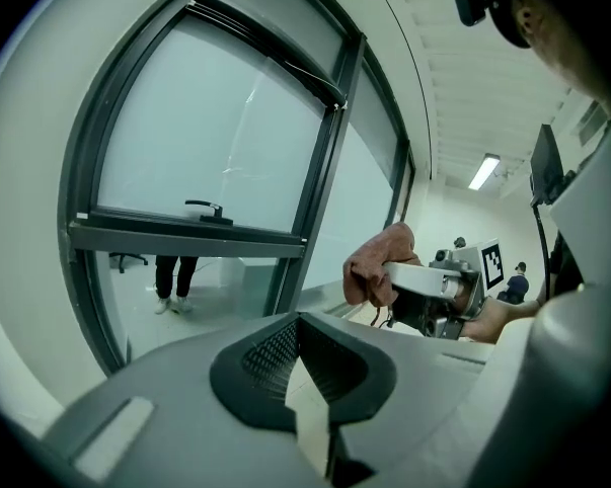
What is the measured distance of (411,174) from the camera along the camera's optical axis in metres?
2.586

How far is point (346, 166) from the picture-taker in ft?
3.294

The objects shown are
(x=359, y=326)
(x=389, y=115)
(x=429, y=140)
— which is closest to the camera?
(x=359, y=326)

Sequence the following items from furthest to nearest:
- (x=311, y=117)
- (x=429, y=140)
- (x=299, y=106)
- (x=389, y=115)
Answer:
(x=429, y=140)
(x=389, y=115)
(x=311, y=117)
(x=299, y=106)

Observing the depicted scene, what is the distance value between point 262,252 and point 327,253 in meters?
0.636

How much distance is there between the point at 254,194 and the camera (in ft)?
1.974

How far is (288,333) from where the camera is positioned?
0.091 meters

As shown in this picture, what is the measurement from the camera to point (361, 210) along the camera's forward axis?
4.469 ft

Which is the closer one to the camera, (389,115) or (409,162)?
(389,115)

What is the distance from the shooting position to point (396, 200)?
202.5 centimetres

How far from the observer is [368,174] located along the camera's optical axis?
4.233ft

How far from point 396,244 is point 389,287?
0.055m

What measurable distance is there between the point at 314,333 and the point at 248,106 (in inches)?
28.32

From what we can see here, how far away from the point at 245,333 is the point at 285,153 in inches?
28.76

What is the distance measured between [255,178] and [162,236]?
40.3 cm

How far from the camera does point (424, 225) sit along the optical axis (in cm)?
279.5

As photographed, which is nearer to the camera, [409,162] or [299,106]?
[299,106]

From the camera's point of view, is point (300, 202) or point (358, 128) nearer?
point (300, 202)

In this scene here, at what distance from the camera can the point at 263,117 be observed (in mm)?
503

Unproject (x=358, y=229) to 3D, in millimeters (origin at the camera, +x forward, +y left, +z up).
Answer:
(1428, -507, 140)

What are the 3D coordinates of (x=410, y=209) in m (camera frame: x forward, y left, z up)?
(2.824, -2.213, 0.720)

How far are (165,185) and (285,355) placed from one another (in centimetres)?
56.8

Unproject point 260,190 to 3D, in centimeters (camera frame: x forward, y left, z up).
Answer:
(61.5, 19.0, 22.8)
